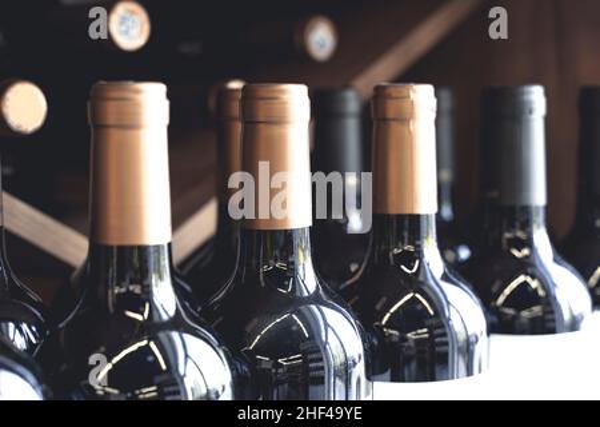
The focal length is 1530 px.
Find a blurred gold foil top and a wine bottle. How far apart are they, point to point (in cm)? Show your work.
Blurred gold foil top: at (130, 164), depth ≈ 56.5 cm
Wine bottle: at (131, 268), depth ≈ 59.2 cm
Gap across the image ≈ 3.9 cm
Depth gap = 59.2 - 56.5 = 2.7 cm
Straight-line distance = sqrt(gap across the image^2 + depth gap^2) = sqrt(3.9^2 + 2.7^2) = 4.7 cm
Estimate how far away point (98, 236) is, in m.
0.579
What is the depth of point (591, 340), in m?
0.761
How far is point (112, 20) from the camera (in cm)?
74.4
